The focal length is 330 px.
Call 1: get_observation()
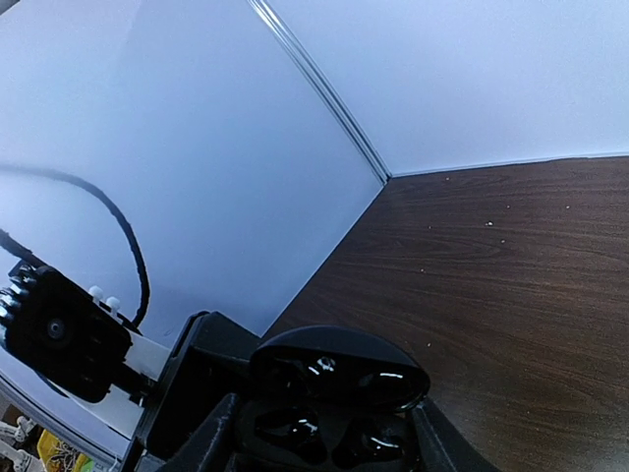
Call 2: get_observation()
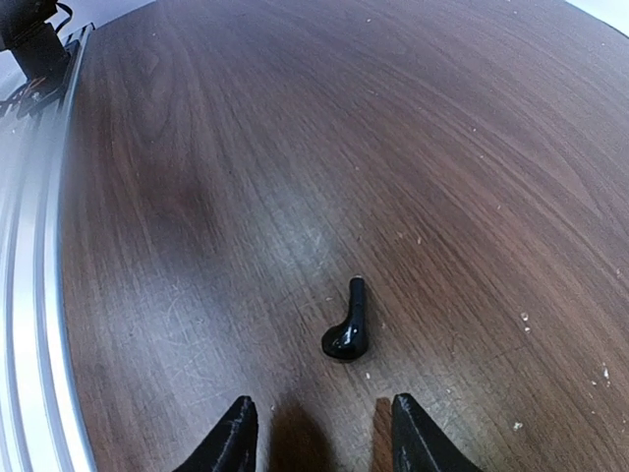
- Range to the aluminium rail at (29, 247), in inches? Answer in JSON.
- {"result_in": 6}
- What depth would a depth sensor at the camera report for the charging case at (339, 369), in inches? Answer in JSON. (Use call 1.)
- {"result_in": 3}
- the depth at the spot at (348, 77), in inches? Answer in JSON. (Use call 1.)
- {"result_in": 30}
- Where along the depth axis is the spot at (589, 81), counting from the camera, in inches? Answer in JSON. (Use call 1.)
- {"result_in": 15}
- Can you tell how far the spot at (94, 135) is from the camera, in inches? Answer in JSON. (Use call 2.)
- {"result_in": 8}
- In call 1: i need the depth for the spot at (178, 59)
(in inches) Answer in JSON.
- {"result_in": 24}
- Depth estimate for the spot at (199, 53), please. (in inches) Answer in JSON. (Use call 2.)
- {"result_in": 10}
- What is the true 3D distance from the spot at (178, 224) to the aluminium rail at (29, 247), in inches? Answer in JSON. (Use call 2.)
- {"result_in": 5}
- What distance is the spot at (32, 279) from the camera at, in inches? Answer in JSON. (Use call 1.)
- {"result_in": 3}
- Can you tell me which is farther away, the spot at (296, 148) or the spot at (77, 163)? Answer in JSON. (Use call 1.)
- {"result": "spot at (296, 148)"}
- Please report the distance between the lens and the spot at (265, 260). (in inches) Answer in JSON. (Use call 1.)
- {"result_in": 30}
